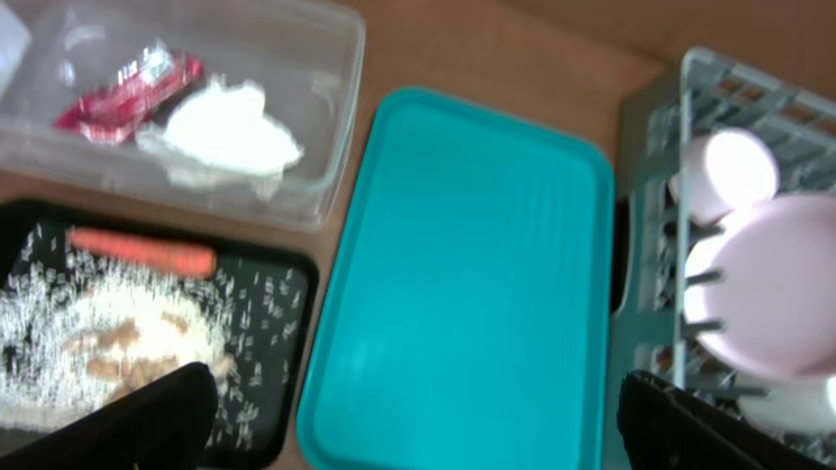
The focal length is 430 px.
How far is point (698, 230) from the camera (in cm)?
48.8
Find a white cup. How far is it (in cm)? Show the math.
Location: (729, 163)
Opposite edges: (710, 135), (741, 207)
Apparent size = √((741 - 710)² + (207 - 135)²) = 78 px
True size ≈ 8.7 cm
Distance = focal length × true size / apparent size = 430 × 8.7 / 78 = 48.0 cm
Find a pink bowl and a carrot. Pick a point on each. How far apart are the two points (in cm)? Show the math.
Pink bowl: pixel (771, 299), depth ≈ 42.5 cm
Carrot: pixel (187, 260), depth ≈ 37.5 cm
Offset in the image plane ≈ 56.4 cm
Depth offset = 42.5 - 37.5 = 5.0 cm
Distance = √(offset in the image plane² + depth offset²) = √(56.4² + 5.0²) = 56.6 cm
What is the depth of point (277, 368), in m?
0.390
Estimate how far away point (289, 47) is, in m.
0.459
